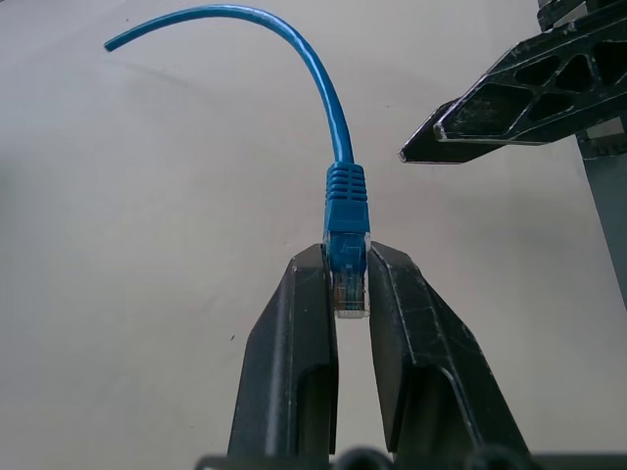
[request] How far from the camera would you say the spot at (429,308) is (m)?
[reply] approx. 0.069 m
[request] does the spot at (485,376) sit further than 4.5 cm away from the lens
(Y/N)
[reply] Y
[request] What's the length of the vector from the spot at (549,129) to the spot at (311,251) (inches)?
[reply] approx. 3.1 in
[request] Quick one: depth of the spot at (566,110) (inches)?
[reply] approx. 4.1 in
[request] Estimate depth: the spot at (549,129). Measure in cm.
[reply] approx. 10.9 cm
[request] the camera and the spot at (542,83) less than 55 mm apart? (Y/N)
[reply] N
